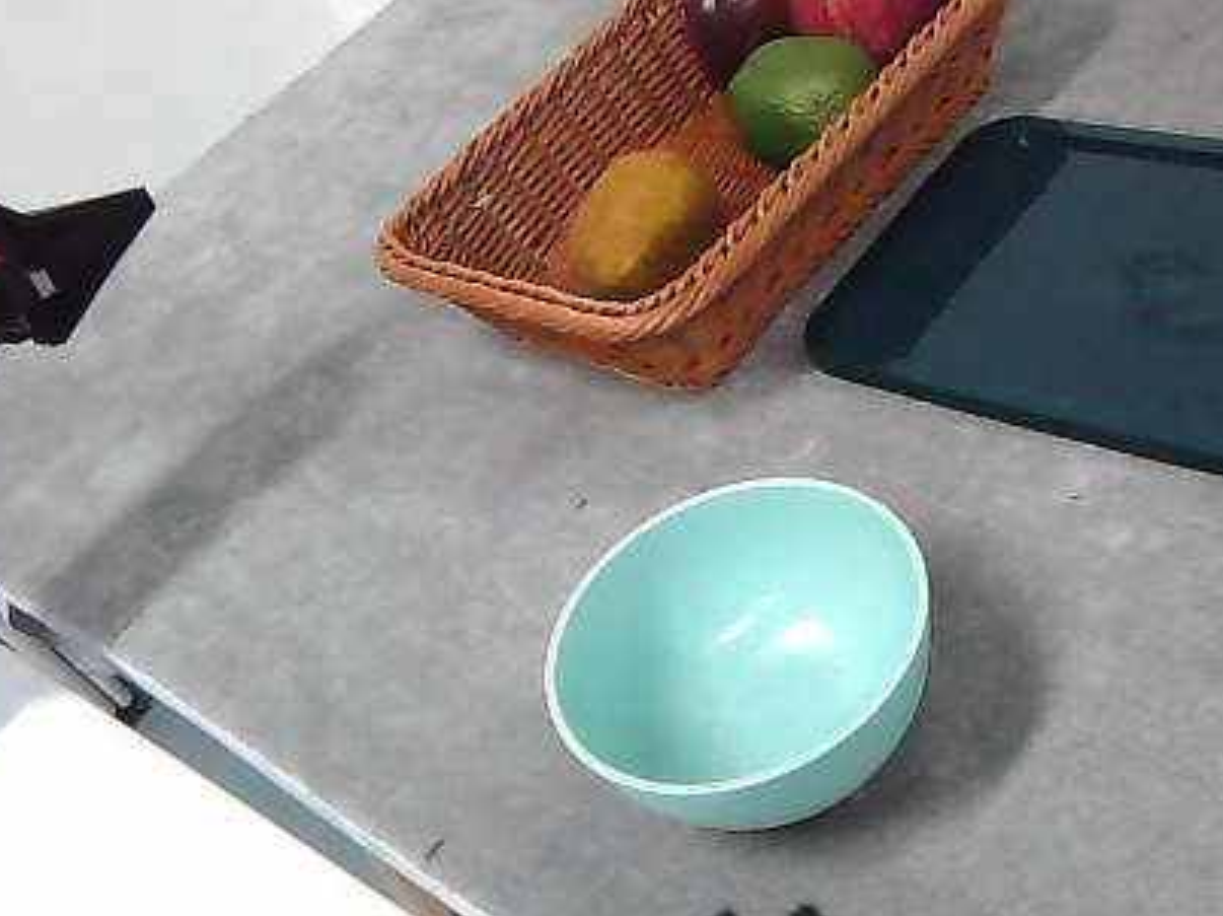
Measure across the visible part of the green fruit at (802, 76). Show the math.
Real span ≈ 5.7 cm
Edge pixels: (745, 134), (842, 38)
Span in the image = sqrt((842 - 745)^2 + (134 - 38)^2) = 136 px
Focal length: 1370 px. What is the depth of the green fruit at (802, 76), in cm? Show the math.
Depth = focal length * real span / span in the image = 1370 * 5.7 / 136 = 57.4 cm
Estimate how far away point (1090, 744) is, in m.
0.409
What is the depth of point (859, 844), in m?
0.413
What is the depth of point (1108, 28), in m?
0.643
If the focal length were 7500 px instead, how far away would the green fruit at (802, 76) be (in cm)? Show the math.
Depth = focal length * real span / span in the image = 7500 * 5.7 / 136 = 314.3 cm
